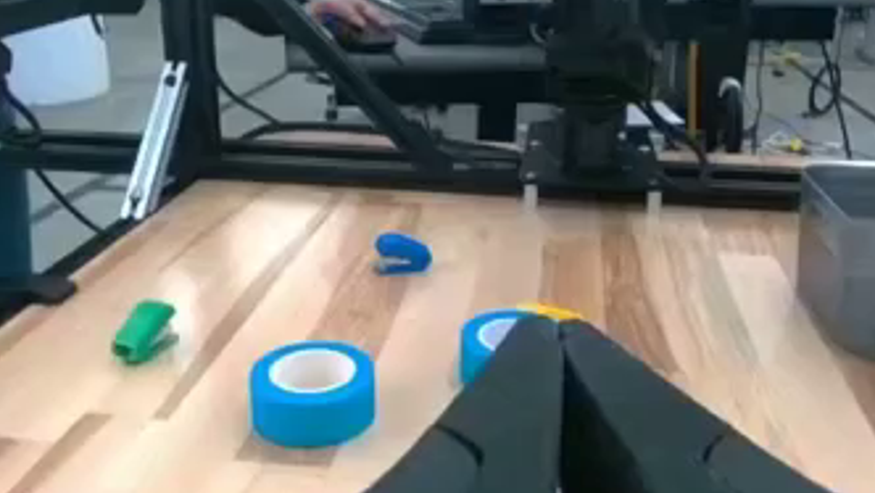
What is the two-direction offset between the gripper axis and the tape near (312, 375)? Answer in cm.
left by 10; down by 18
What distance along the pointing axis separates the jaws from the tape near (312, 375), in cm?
28
